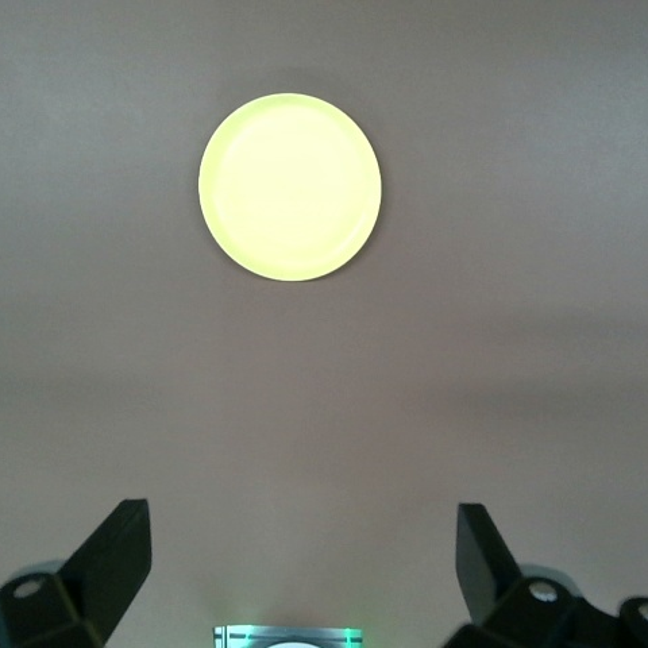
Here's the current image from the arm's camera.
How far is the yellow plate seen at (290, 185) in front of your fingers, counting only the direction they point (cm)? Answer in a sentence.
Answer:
The forward distance from the fingertips along the gripper's pointing direction to the yellow plate seen at (290, 185) is 40.2 cm.
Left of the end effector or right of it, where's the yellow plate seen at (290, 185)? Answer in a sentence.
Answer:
To center on the yellow plate seen at (290, 185), the arm must translate left.
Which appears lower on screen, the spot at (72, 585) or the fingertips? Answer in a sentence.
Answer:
The spot at (72, 585) is lower in the picture.
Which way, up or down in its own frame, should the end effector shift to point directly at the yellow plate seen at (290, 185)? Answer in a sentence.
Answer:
In the gripper's own frame, the vertical direction toward the yellow plate seen at (290, 185) is up.
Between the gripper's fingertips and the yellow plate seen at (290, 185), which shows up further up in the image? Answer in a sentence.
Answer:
In the image, the yellow plate seen at (290, 185) appears further up.
